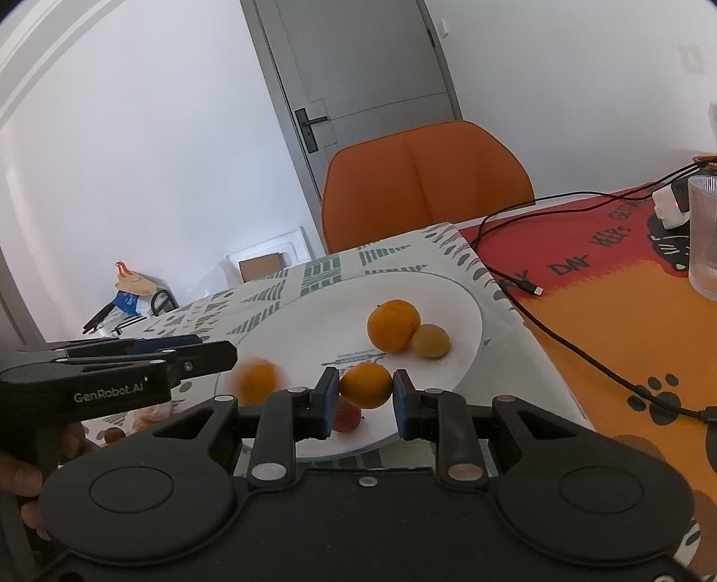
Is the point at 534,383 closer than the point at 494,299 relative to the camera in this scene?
Yes

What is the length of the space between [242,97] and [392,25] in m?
0.837

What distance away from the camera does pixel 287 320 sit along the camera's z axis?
1.005 feet

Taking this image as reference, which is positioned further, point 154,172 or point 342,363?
point 154,172

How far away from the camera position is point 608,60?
0.442 metres

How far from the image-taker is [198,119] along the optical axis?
1.398 meters

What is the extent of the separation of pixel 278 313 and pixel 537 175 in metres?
1.070

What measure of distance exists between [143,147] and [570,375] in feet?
6.739

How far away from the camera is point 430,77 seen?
139.1 centimetres

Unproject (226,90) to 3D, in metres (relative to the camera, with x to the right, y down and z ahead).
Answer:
(-0.720, -1.045, 1.347)

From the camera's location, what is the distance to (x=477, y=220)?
50.2cm

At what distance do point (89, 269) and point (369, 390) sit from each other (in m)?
2.448

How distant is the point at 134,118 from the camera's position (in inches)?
52.45

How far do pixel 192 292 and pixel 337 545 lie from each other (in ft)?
6.457

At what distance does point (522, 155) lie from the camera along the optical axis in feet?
3.483

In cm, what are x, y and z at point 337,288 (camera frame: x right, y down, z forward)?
(-3.0, -0.8, 32.0)

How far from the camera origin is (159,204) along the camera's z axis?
1.569 metres

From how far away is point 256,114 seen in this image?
1425 mm

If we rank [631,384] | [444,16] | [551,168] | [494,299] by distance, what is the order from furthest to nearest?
[444,16] > [551,168] > [494,299] > [631,384]

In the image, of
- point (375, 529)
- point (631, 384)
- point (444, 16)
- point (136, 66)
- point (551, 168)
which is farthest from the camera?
point (136, 66)

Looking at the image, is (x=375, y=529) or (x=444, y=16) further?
(x=444, y=16)

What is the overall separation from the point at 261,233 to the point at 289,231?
153 millimetres

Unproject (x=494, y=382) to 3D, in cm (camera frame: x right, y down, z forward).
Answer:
(8.2, 5.6, 20.2)
